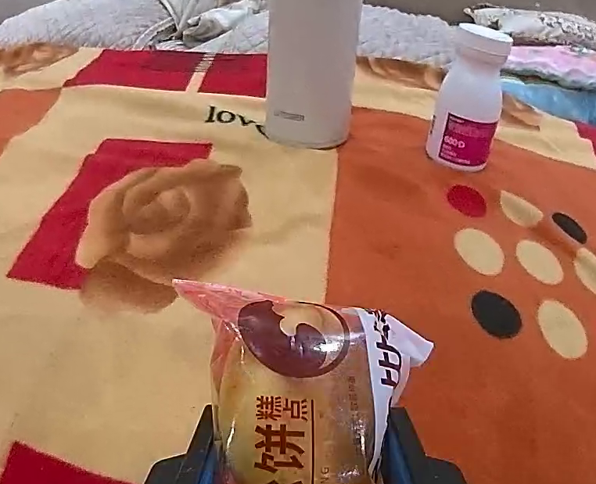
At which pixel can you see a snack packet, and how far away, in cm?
(304,421), 9.5 cm

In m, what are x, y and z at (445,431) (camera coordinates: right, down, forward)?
(0.060, 0.076, 0.179)

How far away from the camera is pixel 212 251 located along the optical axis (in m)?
0.26

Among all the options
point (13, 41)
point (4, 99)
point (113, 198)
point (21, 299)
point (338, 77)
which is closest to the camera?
point (21, 299)

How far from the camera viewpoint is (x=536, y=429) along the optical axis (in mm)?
180

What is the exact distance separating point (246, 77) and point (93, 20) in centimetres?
94.5

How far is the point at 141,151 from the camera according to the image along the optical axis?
33.7 centimetres

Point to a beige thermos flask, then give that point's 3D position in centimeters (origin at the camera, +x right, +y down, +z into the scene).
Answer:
[314,30], at (1.0, -14.3, 30.3)

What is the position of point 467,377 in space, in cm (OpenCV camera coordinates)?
(7.6, 5.9, 20.1)

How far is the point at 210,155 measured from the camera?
0.34 meters

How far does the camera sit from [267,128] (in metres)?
0.36

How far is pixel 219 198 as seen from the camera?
0.29m

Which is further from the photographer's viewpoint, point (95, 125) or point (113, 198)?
point (95, 125)

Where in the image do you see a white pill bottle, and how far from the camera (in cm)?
(470, 97), 32.2 cm

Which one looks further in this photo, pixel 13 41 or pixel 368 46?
pixel 13 41

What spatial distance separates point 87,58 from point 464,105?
1.431 feet

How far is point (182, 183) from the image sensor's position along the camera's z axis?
306 millimetres

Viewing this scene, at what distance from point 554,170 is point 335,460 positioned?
367 millimetres

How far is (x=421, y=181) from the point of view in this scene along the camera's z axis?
327 mm

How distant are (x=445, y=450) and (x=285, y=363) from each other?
0.11m
